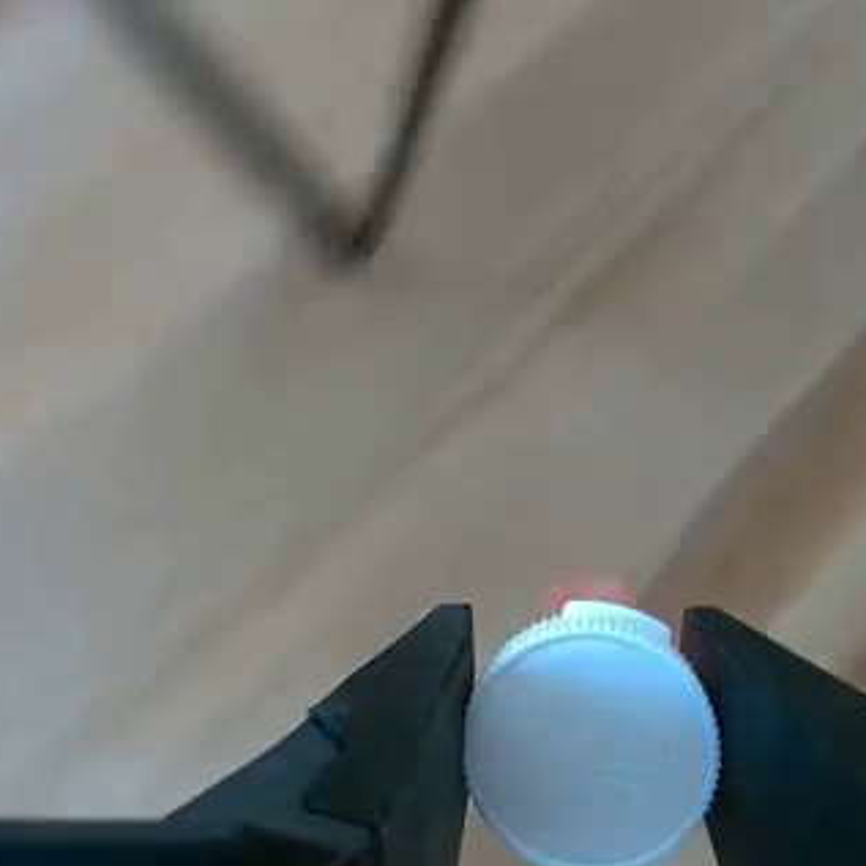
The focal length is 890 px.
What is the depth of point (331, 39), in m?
0.247
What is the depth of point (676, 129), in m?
0.272
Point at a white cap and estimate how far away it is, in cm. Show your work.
Location: (594, 725)
Endpoints: (521, 634), (659, 863)
Size in the image = √((659 - 521)² + (863 - 634)²) = 267 px
True size ≈ 2.8 cm
Depth = focal length · true size / size in the image = 890 · 2.8 / 267 = 9.3 cm
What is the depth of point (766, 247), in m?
0.277
